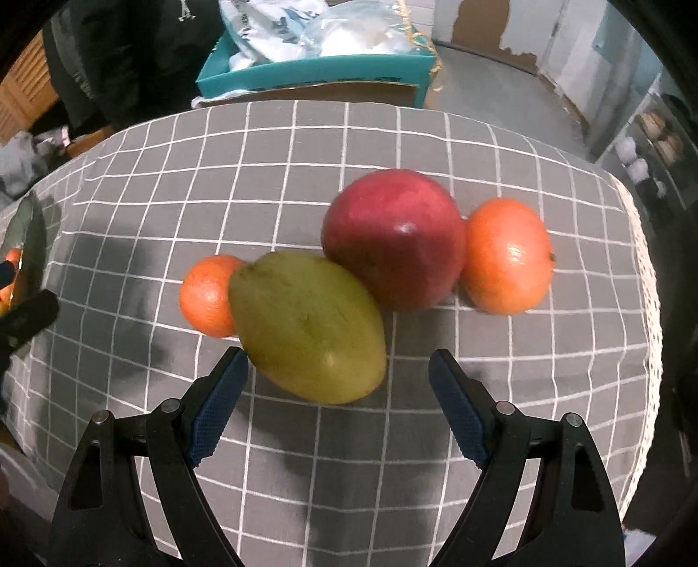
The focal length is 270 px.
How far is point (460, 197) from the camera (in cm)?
17.5
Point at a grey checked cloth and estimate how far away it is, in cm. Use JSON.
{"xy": [306, 166], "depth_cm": 18.4}
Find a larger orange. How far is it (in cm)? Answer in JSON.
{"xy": [506, 255], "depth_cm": 11.3}
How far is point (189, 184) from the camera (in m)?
0.187
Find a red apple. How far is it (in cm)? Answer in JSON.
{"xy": [395, 238], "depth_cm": 10.6}
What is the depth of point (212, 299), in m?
0.123
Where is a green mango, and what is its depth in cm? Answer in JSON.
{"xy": [308, 325], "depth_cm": 9.3}
